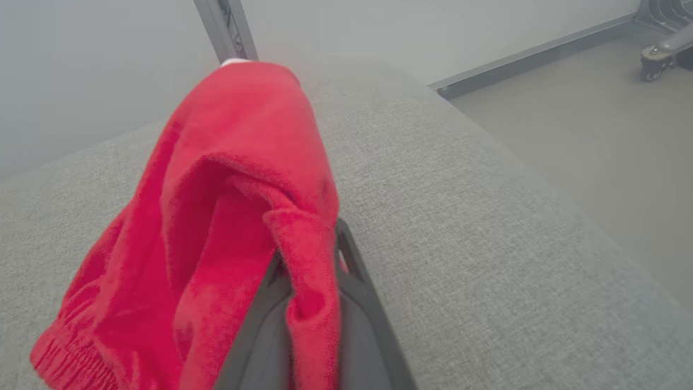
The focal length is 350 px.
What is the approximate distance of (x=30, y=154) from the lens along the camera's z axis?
0.522 metres

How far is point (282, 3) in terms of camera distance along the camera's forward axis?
0.524m

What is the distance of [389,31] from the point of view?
1.986 ft

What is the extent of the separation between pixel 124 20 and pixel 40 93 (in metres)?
0.173

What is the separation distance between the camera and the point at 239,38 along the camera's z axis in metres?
0.535

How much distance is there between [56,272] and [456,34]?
0.675m

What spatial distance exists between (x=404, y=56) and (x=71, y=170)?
54.6 centimetres

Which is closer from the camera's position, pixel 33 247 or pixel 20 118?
pixel 33 247

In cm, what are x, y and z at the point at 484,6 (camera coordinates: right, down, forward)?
(23.7, -32.7, 63.2)

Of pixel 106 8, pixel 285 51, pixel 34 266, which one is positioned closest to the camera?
pixel 34 266

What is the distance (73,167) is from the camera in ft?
0.970

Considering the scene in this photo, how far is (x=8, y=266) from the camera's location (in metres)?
0.215

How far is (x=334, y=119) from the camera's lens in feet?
0.914

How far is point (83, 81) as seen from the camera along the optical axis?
48.9 cm

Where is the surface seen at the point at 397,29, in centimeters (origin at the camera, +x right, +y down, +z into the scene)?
(8.6, -28.1, 60.6)

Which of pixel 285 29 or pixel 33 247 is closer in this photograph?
pixel 33 247

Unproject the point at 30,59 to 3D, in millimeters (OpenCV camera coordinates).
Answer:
(-449, -194, 447)

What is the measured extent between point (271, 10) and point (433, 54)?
0.305 meters

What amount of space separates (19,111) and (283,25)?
430 mm

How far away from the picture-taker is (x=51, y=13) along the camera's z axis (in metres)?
0.427

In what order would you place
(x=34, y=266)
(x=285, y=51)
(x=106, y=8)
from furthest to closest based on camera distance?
(x=285, y=51) → (x=106, y=8) → (x=34, y=266)

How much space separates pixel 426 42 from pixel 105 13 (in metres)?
0.512
